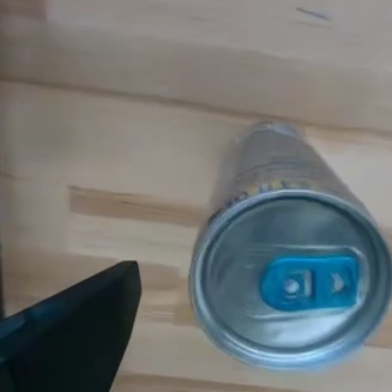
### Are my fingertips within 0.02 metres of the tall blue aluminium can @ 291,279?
yes

